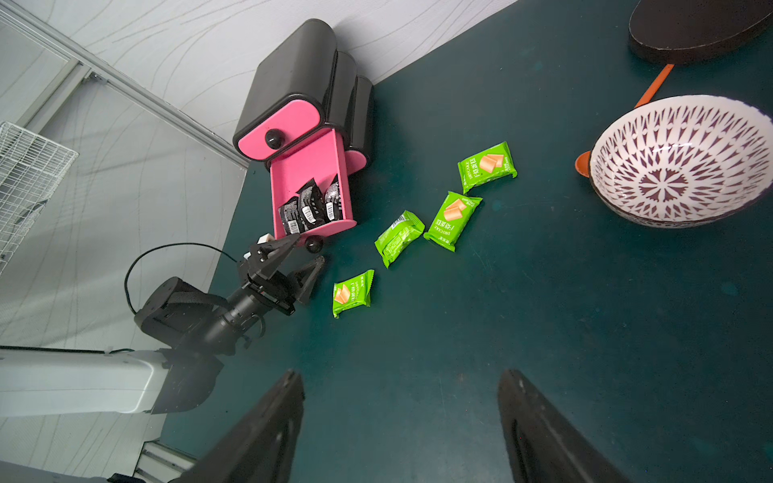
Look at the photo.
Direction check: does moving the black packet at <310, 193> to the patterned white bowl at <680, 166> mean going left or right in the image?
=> right
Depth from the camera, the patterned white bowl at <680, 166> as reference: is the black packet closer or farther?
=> farther
